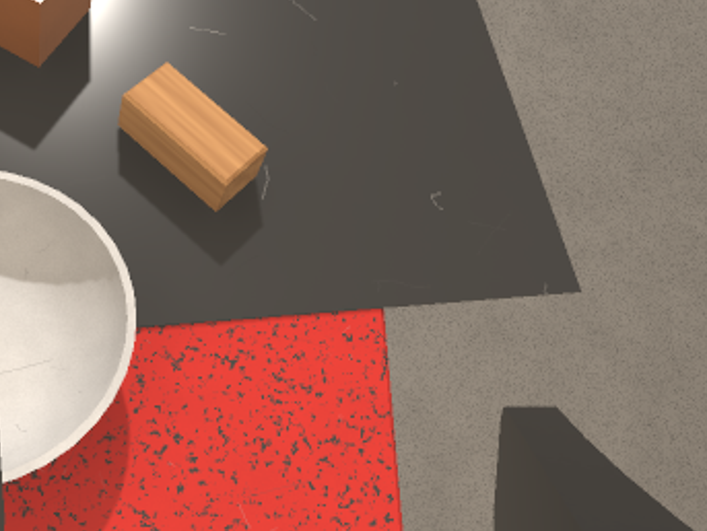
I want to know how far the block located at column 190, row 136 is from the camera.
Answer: About 351 millimeters from the camera.
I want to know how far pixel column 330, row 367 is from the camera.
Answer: About 356 millimeters from the camera.
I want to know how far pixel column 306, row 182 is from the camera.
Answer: About 387 millimeters from the camera.
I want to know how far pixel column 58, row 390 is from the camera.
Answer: About 311 millimeters from the camera.
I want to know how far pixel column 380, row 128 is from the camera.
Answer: About 411 millimeters from the camera.
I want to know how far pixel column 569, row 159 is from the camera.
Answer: About 1286 millimeters from the camera.
